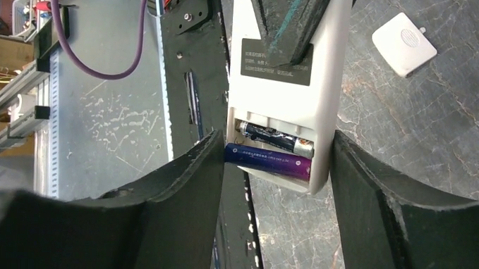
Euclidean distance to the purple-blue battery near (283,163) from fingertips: 0.018 meters.
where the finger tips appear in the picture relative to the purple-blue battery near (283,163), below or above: Above.
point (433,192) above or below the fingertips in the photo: Below.
